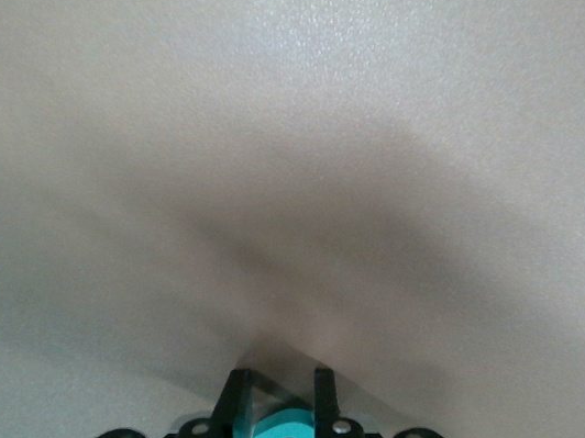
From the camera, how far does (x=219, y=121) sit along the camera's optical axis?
0.13 m

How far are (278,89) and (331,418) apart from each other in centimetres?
9.9

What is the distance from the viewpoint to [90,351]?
15.7cm

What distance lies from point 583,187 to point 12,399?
0.718 feet

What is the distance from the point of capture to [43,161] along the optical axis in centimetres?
14.1

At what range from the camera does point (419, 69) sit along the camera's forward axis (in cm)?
12.6

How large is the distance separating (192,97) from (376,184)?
0.06 metres

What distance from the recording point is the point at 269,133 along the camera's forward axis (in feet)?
0.44

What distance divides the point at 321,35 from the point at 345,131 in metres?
0.03

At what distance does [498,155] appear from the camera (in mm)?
131

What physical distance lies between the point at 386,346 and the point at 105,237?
0.10 m

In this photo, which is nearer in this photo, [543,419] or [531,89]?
[531,89]

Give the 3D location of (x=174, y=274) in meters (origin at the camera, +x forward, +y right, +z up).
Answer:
(0.147, -0.041, -0.019)

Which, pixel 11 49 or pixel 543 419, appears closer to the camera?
pixel 11 49

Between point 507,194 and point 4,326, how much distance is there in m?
0.18

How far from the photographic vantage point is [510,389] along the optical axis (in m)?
0.15

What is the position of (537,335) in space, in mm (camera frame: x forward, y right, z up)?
(145, 86, -41)

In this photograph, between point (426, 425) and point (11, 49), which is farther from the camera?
point (426, 425)

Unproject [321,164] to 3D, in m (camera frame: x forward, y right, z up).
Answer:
(0.135, 0.009, 0.017)

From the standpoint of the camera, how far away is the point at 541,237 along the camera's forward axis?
13.6 cm

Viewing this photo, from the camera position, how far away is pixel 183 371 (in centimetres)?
15.7
